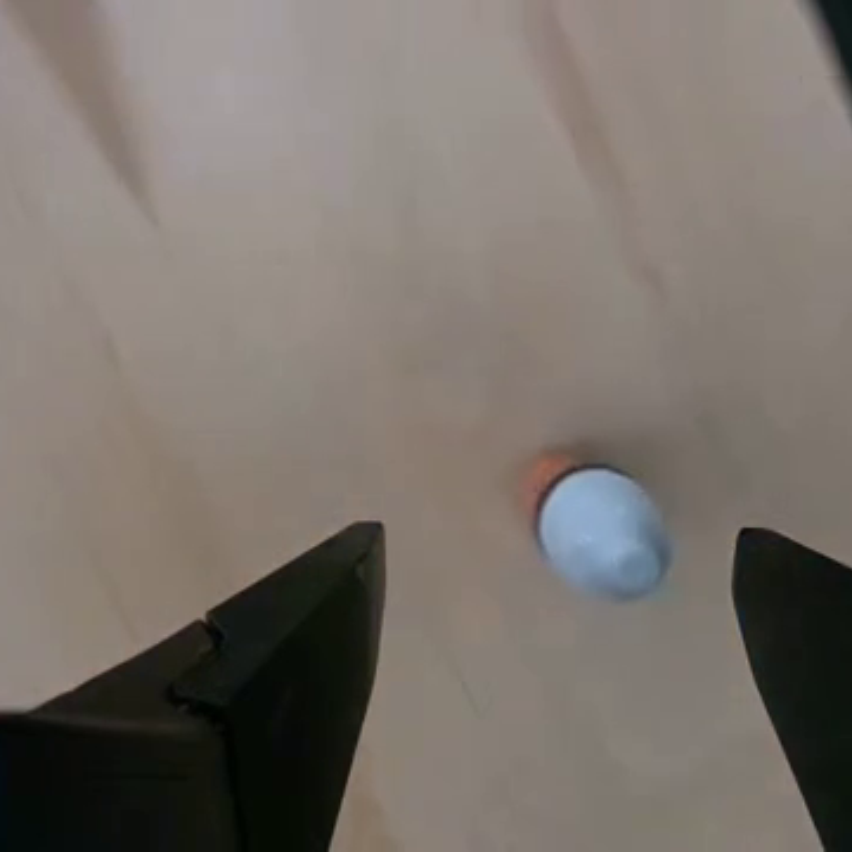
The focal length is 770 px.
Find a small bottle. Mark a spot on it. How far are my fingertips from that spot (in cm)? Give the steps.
Where the fingertips would meet: pixel (576, 566), depth ≈ 11.0 cm
Small bottle: pixel (602, 531), depth ≈ 10.2 cm
Ahead = object depth - fingertip depth = 10.2 - 11.0 = -0.8 cm
Right of the fingertips ≈ 0.3 cm
Down from the fingertips ≈ -0.6 cm
Total distance = sqrt(ahead^2 + right^2 + down^2) = sqrt((-0.8)^2 + 0.3^2 + (-0.6)^2) = 1.0 cm
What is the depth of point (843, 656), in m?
0.080
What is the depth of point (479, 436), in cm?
14.5
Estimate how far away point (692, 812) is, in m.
0.161
